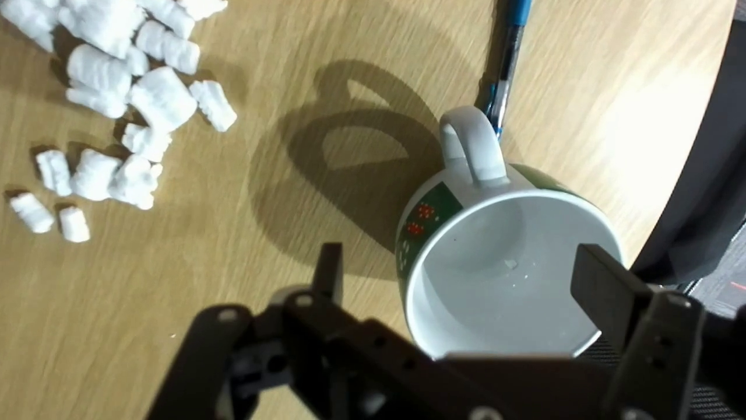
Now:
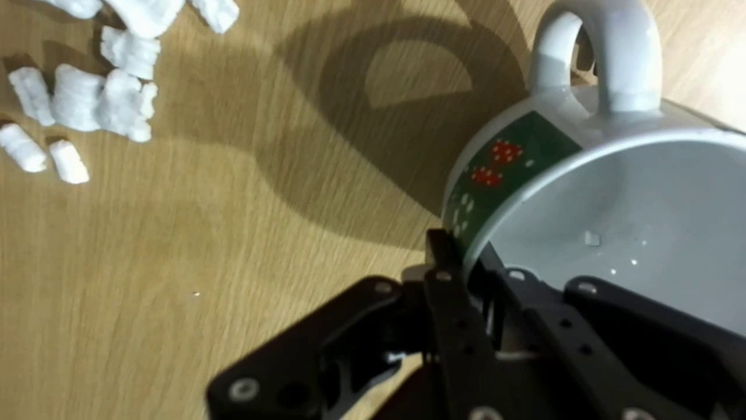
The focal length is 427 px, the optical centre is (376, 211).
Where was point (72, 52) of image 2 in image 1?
[94, 139]
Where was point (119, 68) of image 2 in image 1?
[135, 154]
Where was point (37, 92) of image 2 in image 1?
[59, 169]
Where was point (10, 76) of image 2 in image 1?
[38, 156]
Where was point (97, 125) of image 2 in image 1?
[108, 195]
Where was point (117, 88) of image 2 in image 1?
[131, 168]
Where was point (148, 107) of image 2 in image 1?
[153, 182]
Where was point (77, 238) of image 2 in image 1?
[67, 289]
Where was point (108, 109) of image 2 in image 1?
[124, 184]
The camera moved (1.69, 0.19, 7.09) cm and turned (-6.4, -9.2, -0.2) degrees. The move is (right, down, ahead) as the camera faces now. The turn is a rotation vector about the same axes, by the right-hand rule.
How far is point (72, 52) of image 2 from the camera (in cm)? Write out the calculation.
Same point in image 1: (94, 139)
Lens distortion: small
Without the rotation = (94, 139) rotated by (6.4, 9.2, 0.2) degrees = (179, 96)
Parallax in x = 179 - 72 = 107 px
Pixels from centre = 179 - 376 = -197 px
Depth = (focal length · move right - pixels from centre · move ahead) / parallax = (427 · 1.69 - (-197) · 7.09) / 107 = (721.63 - (-1396.73)) / 107 = 2118.36 / 107 = 19.8 cm
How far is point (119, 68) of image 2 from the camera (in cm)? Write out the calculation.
Same point in image 1: (135, 154)
Lens distortion: small
Without the rotation = (135, 154) rotated by (6.4, 9.2, 0.2) degrees = (215, 110)
Parallax in x = 215 - 119 = 96 px
Pixels from centre = 215 - 376 = -161 px
Depth = (focal length · move right - pixels from centre · move ahead) / parallax = (427 · 1.69 - (-161) · 7.09) / 96 = (721.63 - (-1141.49)) / 96 = 1863.12 / 96 = 19.4 cm
